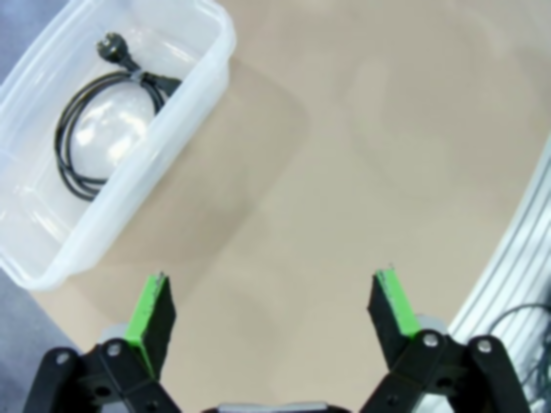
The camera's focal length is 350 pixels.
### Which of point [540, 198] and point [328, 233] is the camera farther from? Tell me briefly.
That would be point [540, 198].

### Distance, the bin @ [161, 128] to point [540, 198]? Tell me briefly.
That's roughly 0.630 metres.

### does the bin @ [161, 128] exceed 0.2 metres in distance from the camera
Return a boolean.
true

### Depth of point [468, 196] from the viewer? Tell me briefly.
Roughly 0.383 metres.

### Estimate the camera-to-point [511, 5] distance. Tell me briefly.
0.419 metres from the camera.

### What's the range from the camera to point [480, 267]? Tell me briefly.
Its depth is about 0.371 metres.

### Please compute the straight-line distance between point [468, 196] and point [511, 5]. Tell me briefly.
~0.357 metres

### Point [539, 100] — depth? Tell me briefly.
It's 0.396 metres away.

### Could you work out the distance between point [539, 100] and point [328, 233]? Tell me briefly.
Looks like 0.376 metres.

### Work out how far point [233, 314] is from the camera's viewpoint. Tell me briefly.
0.376 metres from the camera.

